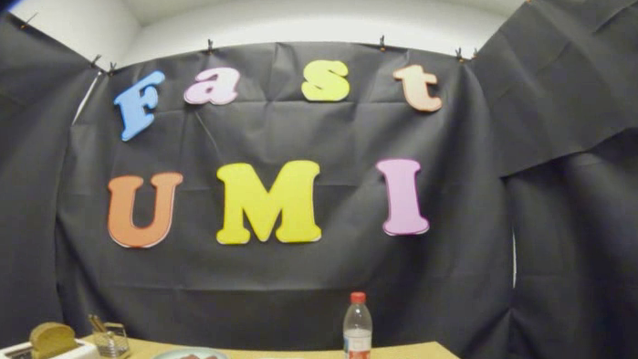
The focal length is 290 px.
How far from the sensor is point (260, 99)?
1.147m

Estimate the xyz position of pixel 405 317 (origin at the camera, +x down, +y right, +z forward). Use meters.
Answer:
(0.537, 0.300, 0.879)

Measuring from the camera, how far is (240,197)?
39.38 inches

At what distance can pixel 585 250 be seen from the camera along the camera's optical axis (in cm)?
55.8

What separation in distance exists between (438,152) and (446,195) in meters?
0.194

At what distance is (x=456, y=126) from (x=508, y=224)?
1.608ft

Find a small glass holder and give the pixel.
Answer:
(112, 341)

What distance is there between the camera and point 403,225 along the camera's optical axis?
97.9cm

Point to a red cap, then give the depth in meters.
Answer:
(358, 298), 0.562 meters

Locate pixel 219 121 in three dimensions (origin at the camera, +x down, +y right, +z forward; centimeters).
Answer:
(-27.9, -38.9, 110.0)

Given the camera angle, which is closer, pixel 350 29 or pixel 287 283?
pixel 287 283

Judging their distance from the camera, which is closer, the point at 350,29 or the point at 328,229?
the point at 328,229

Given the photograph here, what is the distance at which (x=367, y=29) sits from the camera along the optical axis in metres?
1.325

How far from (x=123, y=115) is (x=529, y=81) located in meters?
1.661

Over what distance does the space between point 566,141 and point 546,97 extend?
0.208 m

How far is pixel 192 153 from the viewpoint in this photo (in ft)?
3.445

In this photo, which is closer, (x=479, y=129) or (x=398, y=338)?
(x=398, y=338)

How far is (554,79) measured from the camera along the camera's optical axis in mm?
699

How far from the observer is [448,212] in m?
0.994
